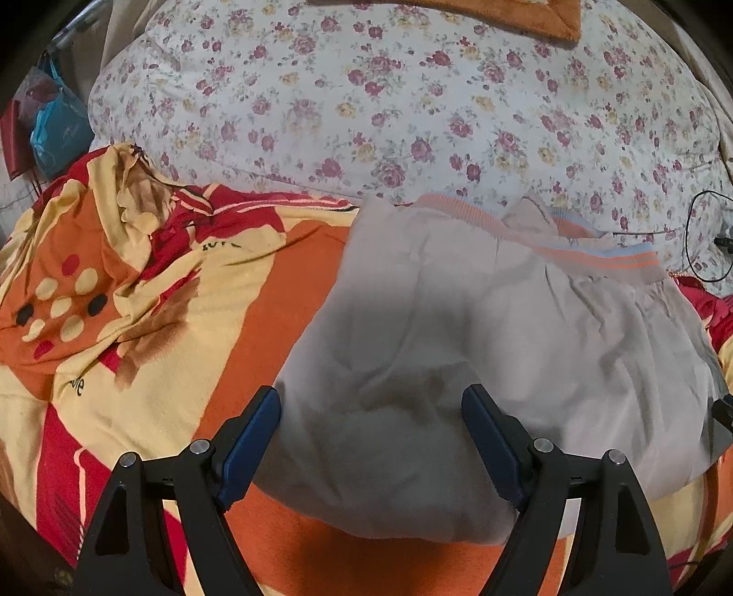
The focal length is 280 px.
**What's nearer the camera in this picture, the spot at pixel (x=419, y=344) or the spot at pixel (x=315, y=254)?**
the spot at pixel (x=419, y=344)

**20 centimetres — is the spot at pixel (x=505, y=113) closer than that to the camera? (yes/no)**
no

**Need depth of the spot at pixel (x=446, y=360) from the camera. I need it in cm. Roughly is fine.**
13 centimetres

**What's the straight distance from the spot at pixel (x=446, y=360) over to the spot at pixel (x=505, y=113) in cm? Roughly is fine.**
34 centimetres

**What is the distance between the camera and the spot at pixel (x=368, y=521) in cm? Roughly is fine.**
9 centimetres

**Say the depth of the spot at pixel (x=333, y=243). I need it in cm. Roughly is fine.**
28 centimetres

